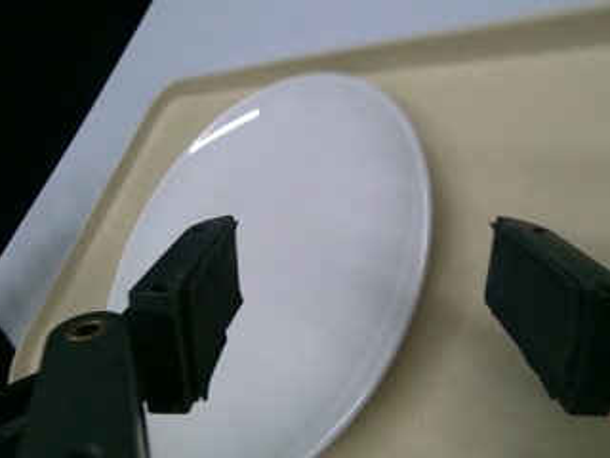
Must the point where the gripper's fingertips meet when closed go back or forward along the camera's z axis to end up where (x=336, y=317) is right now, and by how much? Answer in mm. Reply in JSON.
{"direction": "forward", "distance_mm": 56}

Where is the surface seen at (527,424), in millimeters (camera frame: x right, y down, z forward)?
(62, 55, 112)

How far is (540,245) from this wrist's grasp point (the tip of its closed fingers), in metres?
0.045

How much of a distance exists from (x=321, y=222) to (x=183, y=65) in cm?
26.8

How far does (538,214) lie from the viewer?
0.133 meters

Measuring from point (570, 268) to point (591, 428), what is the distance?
0.061 m

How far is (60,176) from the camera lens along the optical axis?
0.473 meters

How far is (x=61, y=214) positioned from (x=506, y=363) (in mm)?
425

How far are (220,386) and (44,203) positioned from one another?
1.254 ft

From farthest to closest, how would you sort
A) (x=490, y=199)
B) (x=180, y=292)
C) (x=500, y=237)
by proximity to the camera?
1. (x=490, y=199)
2. (x=500, y=237)
3. (x=180, y=292)

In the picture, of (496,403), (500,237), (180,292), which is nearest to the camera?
(180,292)

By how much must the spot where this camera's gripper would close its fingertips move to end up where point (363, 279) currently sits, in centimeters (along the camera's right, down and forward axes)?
(0.9, 1.4, 5.5)

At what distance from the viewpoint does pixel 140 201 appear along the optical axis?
0.322 metres

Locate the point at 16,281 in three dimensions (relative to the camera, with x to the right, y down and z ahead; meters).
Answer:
(-0.282, 0.051, 0.419)

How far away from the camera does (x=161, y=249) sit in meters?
0.272

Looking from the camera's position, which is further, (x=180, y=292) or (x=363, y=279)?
(x=363, y=279)

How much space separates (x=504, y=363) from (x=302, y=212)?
0.375ft

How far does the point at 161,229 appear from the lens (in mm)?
282

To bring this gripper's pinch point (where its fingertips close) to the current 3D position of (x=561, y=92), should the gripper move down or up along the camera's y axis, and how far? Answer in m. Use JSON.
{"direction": "up", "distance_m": 0.056}

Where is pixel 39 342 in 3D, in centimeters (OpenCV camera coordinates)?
(-19.4, 8.3, 31.2)

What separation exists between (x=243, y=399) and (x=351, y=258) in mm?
77

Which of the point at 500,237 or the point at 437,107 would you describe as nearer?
the point at 500,237

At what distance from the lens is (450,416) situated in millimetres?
126

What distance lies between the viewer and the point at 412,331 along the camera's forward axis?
145 millimetres

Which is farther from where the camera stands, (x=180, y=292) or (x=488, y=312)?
(x=488, y=312)

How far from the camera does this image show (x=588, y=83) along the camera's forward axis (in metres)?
0.139

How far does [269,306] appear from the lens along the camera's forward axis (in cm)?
19.3
